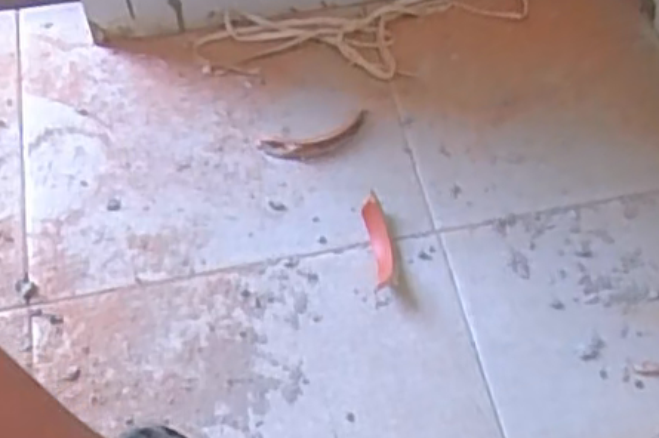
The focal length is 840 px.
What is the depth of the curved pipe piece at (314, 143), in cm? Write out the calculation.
Opposite edges: (258, 146), (366, 115)
True size ≈ 9.0 cm
Apparent size = √((366 − 258)² + (146 − 115)²) = 112 px
Depth = focal length × true size / apparent size = 840 × 9.0 / 112 = 67.5 cm
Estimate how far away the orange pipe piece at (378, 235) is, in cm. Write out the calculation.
Opposite edges: (370, 193), (390, 283)
True size ≈ 6.7 cm
Apparent size = √((390 − 370)² + (283 − 193)²) = 92 px
Depth = focal length × true size / apparent size = 840 × 6.7 / 92 = 61.2 cm
